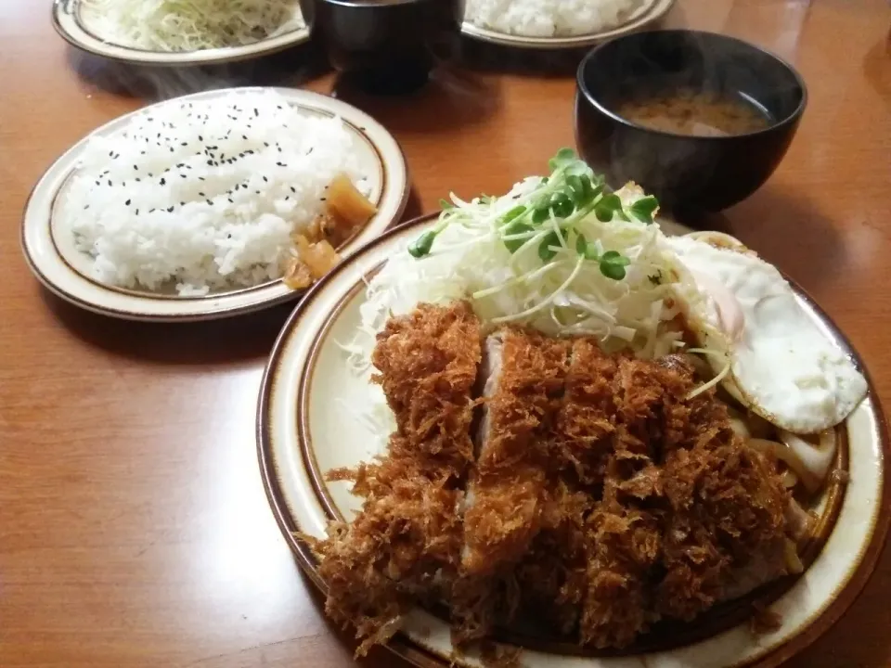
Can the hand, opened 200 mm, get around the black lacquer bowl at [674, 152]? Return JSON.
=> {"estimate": true}
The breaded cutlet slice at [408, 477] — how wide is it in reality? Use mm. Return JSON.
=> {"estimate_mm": 46}
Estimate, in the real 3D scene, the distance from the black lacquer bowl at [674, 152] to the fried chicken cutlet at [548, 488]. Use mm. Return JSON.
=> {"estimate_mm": 197}
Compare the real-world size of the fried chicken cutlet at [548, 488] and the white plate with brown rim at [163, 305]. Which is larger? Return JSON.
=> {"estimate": "white plate with brown rim"}
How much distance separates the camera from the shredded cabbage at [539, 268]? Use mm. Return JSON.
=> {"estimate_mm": 426}
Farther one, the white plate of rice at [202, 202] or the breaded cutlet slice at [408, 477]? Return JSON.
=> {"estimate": "white plate of rice"}
